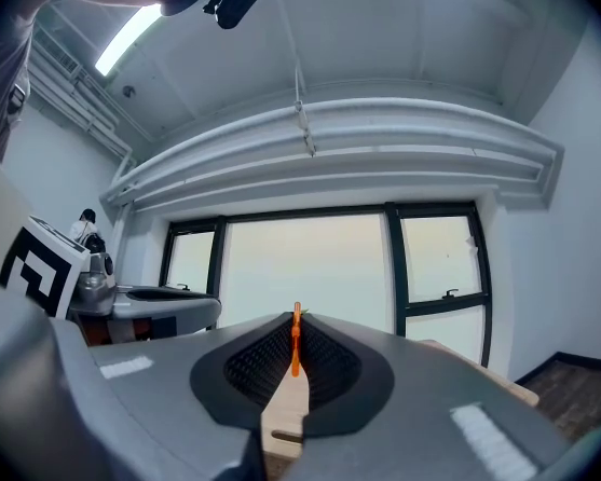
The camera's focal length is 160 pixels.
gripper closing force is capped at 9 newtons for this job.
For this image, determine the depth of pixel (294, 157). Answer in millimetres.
1157 mm
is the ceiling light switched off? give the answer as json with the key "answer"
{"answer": "no"}
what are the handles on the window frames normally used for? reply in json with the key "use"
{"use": "opening and closing the windows"}
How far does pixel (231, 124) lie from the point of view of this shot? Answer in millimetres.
856 mm
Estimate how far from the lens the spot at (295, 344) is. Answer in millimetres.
97 mm
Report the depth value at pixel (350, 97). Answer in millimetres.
1282 mm
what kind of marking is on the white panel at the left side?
black and white blocky square marker
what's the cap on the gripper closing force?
the gripper closing force is capped at 9 newtons.
